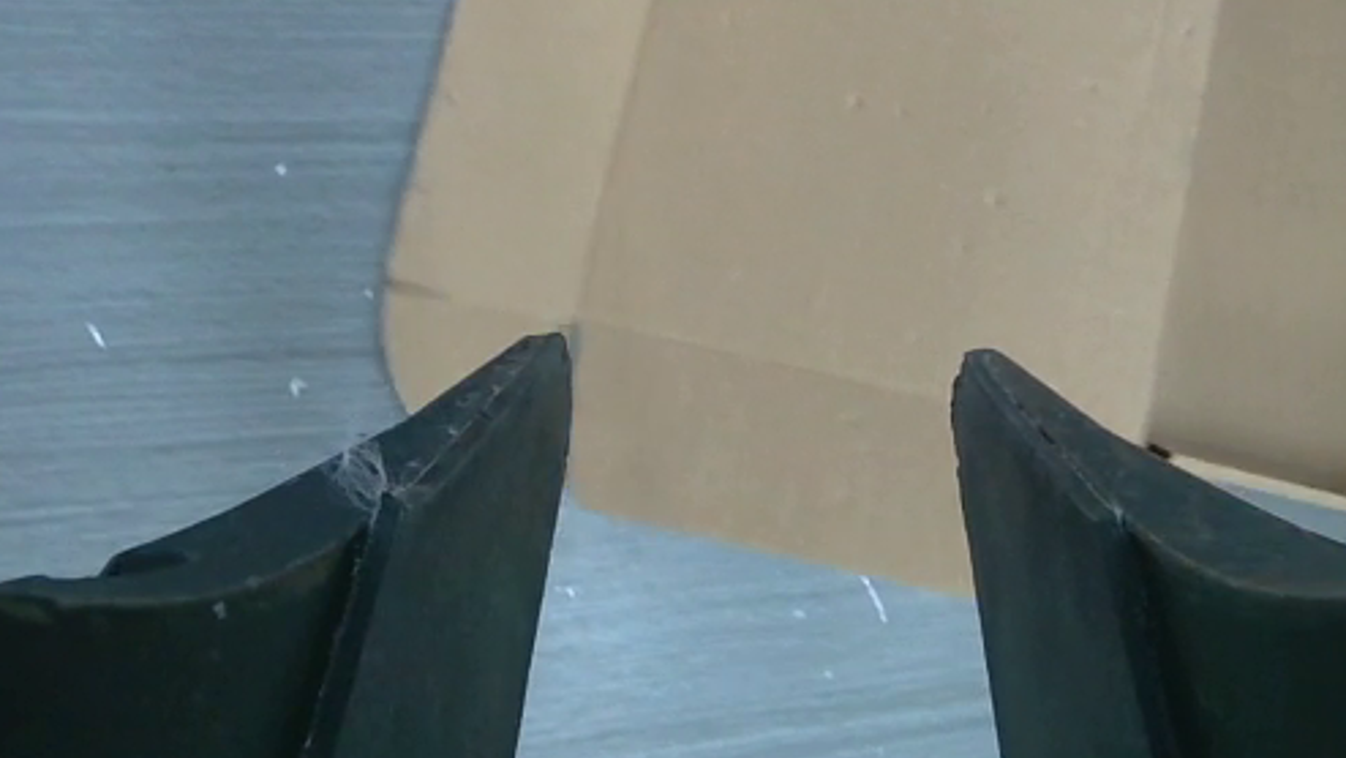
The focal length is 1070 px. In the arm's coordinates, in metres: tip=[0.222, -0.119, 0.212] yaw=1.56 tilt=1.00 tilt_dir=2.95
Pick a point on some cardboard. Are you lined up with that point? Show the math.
Cardboard: pixel (835, 77)
Spot straight below the gripper: (586, 337)
Gap right in the image ≈ 0.077 m
Gap up in the image ≈ 0.087 m
Image right, in the arm's axes = (cos(yaw), sin(yaw)) = (cos(1.56), sin(1.56)) = (0.011, 1.000)
Image up, in the arm's axes = (-sin(yaw), cos(yaw)) = (-1.000, 0.011)
Move = gap right × image right + gap up × image up = 0.077 × (0.011, 1.000) + 0.087 × (-1.000, 0.011) = (-0.086, 0.078) m
Goal = tip + move = (0.222, -0.119) + (-0.086, 0.078) = (0.136, -0.041) m
Distance to move = √((-0.086)² + 0.078²) = 0.116 m
Lined up (within 0.02 m)? 0.116 ≥ 0.02, so no
